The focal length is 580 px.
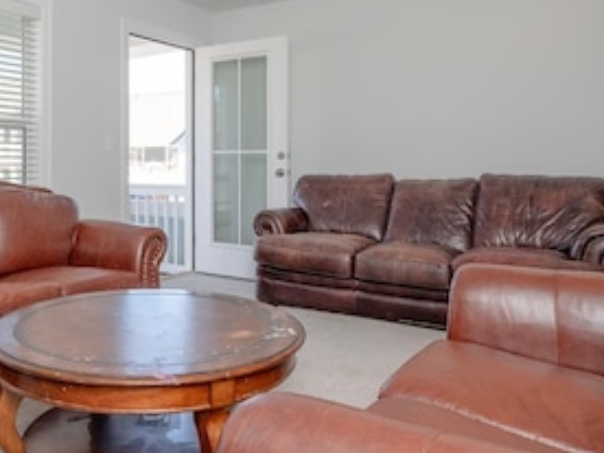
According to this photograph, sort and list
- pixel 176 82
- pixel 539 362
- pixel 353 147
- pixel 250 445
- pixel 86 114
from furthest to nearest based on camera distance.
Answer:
pixel 176 82 > pixel 353 147 > pixel 86 114 > pixel 539 362 > pixel 250 445

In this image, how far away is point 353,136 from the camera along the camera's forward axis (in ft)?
17.0

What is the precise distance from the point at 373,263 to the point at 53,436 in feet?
7.94

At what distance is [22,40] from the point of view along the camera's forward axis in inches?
140

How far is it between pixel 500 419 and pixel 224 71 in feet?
14.4

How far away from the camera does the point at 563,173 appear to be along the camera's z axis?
4.62 meters

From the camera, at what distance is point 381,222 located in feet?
15.3

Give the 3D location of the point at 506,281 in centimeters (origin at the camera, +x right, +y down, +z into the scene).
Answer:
(60, 15, 204)

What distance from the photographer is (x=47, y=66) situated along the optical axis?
3.69 m

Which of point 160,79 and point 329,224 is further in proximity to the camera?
point 160,79

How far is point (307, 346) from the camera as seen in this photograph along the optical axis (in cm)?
340

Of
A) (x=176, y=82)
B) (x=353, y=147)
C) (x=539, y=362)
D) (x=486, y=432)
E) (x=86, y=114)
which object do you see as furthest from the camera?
(x=176, y=82)

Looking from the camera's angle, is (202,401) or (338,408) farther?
(202,401)

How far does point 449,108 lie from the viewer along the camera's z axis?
486 centimetres

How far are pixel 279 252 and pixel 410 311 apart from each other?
3.06 feet

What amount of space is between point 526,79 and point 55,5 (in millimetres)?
3463

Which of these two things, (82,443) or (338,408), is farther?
(82,443)

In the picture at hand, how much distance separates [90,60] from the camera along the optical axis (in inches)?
161

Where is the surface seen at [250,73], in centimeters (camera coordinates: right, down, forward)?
(-49, -140, 520)

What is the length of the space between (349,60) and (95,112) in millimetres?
2254

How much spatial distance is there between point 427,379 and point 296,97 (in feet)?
13.3

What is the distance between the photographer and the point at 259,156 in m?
5.28

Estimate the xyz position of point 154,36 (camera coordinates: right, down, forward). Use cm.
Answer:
(-129, -166, 481)
